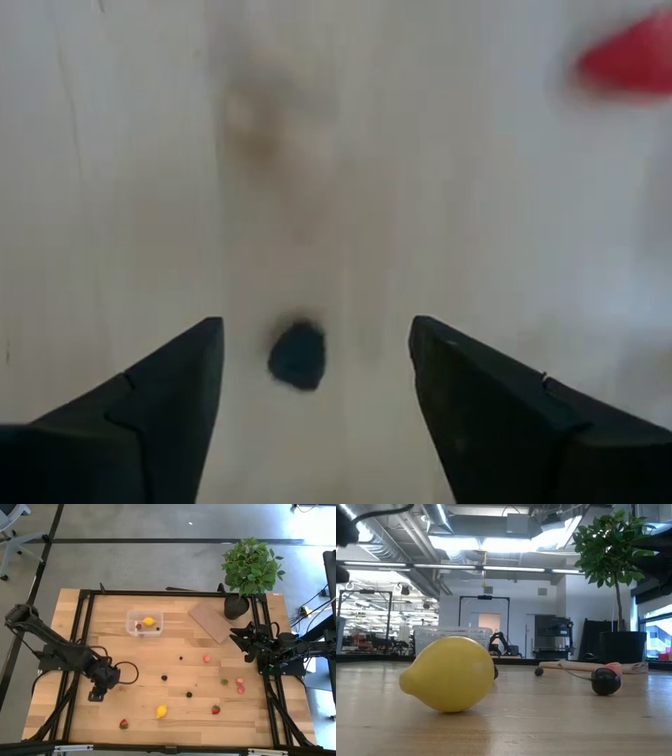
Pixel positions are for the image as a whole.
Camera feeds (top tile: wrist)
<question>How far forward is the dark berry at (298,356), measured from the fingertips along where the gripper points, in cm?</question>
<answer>The approach-axis offset between the TCP and the dark berry at (298,356) is 6.1 centimetres.</answer>
